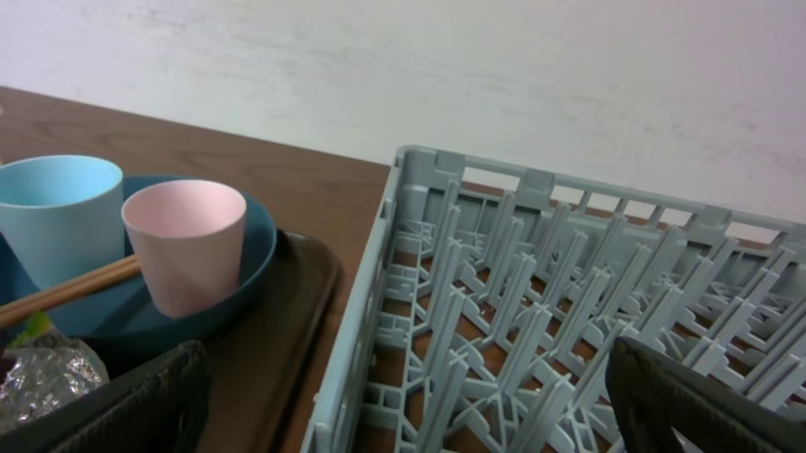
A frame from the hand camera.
Distance from the end of the fingers to the pink cup located at (183, 214), please. No need to be exact. Write numbers in words.
Answer: twenty-seven centimetres
Is the separation between the light-blue cup located at (59, 189) and the tool tip below 77 centimetres?
Answer: yes
Is the dark-blue plate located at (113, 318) beyond where the jaws end up after a 7 centimetres advance along their pointing direction?
Answer: yes
